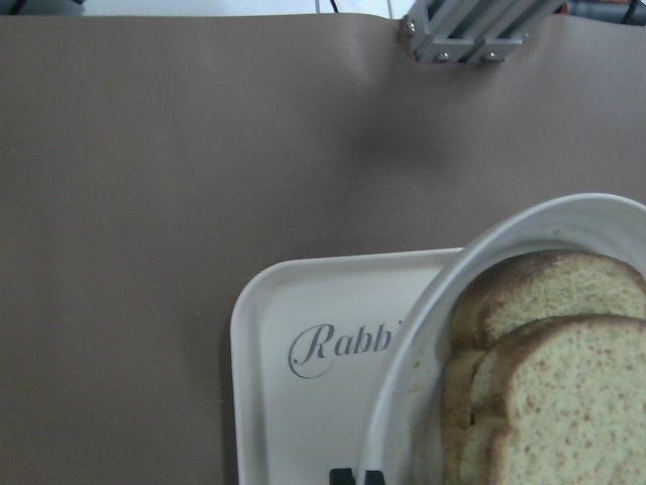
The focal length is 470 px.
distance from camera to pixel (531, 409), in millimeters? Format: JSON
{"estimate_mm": 145}
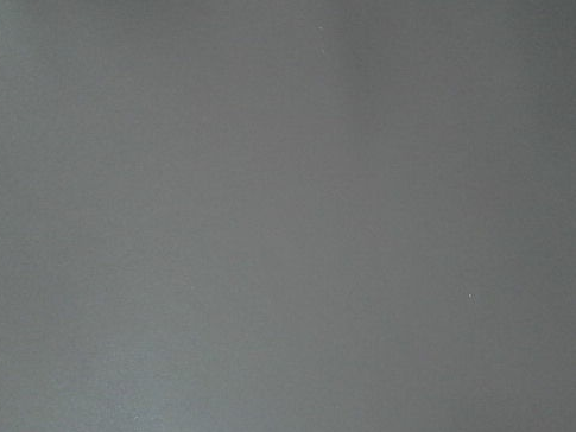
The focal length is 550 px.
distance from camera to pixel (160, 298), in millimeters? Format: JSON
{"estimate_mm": 302}
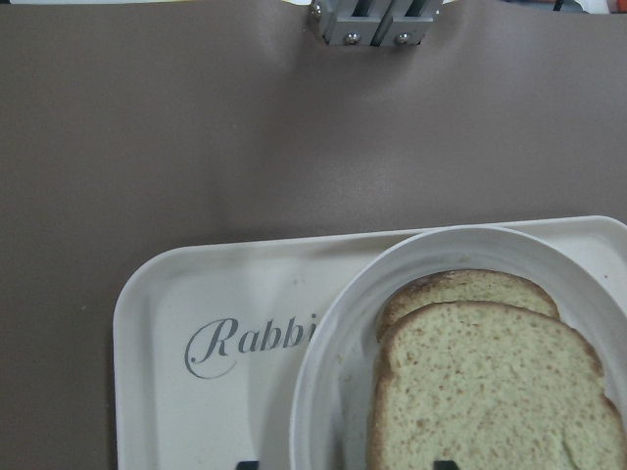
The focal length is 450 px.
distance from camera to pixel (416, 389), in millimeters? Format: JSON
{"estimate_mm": 199}
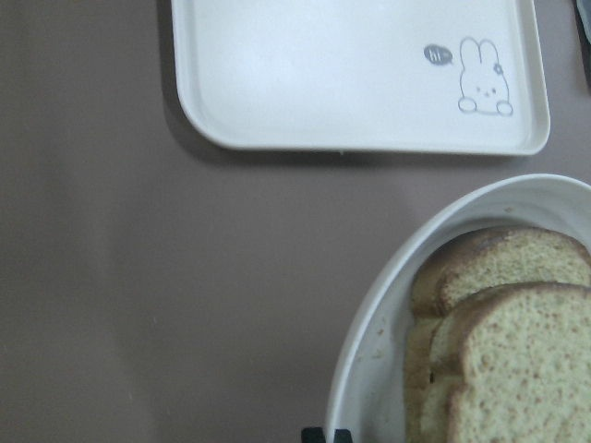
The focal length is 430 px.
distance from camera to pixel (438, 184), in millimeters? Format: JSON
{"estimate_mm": 332}
